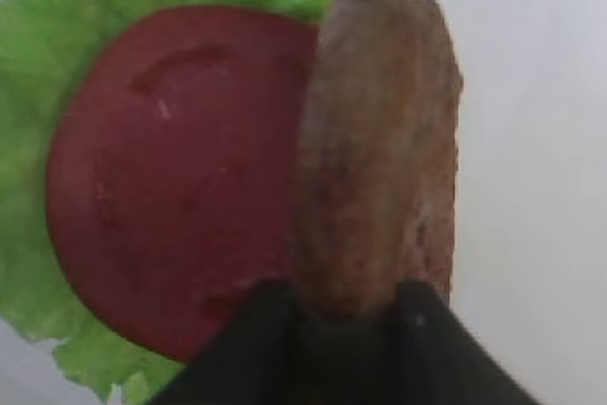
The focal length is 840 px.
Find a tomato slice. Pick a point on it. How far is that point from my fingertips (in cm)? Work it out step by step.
Where the fingertips would meet: pixel (344, 345), depth ~ 12.2 cm
Tomato slice: pixel (172, 165), depth ~ 18.9 cm
Forward = object depth - fingertip depth = 18.9 - 12.2 = 6.7 cm
Right of the fingertips ~ -3.9 cm
Down from the fingertips ~ -2.7 cm
Total distance = sqrt(forward**2 + right**2 + down**2) = sqrt(6.7**2 + (-3.9)**2 + (-2.7)**2) = 8.2 cm
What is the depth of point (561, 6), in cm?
21.5
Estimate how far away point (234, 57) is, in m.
0.19
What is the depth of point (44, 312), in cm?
20.2
